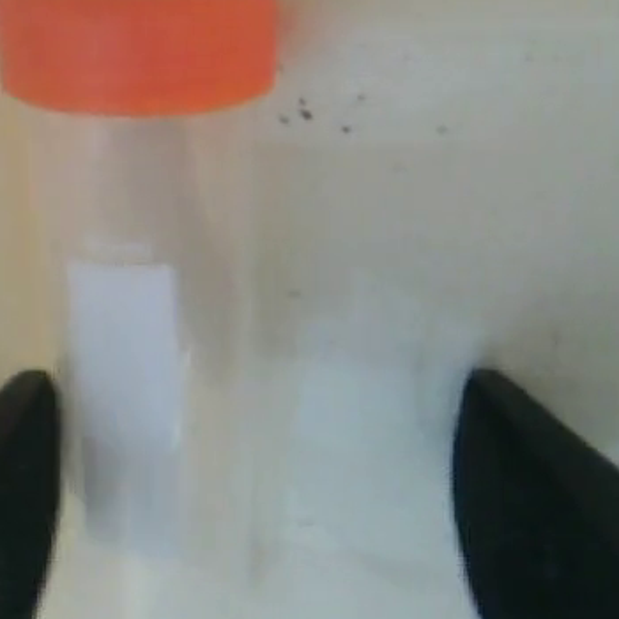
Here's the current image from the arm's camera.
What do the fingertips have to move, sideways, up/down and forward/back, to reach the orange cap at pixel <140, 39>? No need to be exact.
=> left by 12mm, up by 57mm and back by 15mm
